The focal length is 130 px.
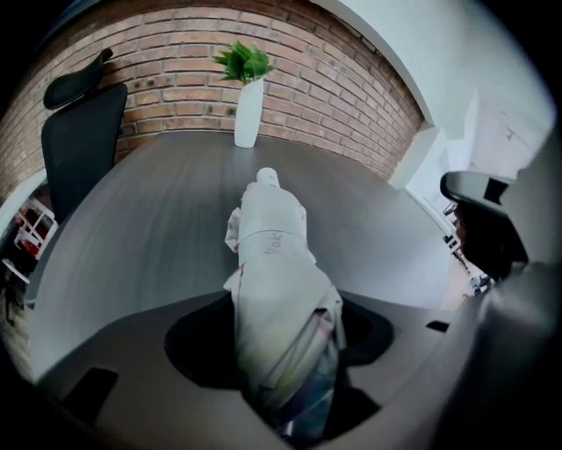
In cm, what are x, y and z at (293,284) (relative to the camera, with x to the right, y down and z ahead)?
(0.7, 3.4, 7.1)

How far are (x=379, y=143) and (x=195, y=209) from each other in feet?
3.950

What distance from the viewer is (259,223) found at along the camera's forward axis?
10.5 centimetres

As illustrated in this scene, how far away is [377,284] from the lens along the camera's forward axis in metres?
0.145

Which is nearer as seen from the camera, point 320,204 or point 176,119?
point 320,204

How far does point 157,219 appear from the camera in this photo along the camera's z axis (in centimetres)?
12.7

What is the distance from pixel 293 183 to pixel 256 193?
166 millimetres

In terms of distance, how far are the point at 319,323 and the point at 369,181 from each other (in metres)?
0.618

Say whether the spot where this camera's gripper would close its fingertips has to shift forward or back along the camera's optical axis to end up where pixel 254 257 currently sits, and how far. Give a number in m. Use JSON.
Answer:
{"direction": "back", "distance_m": 0.020}

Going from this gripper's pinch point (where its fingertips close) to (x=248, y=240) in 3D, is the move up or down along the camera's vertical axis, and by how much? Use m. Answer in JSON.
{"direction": "up", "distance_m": 0.041}

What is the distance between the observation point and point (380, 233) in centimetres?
23.2

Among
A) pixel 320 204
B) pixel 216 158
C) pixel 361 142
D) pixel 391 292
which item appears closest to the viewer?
pixel 391 292

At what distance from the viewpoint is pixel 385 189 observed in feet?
1.706

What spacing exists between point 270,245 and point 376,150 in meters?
1.182

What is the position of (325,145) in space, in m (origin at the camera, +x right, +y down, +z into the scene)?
(0.259, -0.458, 0.680)

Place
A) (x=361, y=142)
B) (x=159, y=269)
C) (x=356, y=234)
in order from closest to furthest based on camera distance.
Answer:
1. (x=159, y=269)
2. (x=356, y=234)
3. (x=361, y=142)

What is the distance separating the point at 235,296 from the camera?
0.075 m

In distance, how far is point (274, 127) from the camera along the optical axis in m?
0.536

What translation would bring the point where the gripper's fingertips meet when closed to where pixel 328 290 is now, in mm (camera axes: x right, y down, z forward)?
(21, -14, -37)

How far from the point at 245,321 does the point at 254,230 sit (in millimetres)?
63

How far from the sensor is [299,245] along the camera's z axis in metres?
0.099

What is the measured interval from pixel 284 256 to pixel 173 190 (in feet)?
0.650

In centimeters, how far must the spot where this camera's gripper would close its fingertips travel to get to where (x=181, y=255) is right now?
10.7

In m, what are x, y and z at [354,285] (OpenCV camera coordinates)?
(0.087, 0.072, 0.137)

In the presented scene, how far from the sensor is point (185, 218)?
140 mm

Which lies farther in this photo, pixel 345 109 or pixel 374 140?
pixel 374 140

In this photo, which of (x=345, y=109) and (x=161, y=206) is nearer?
(x=161, y=206)
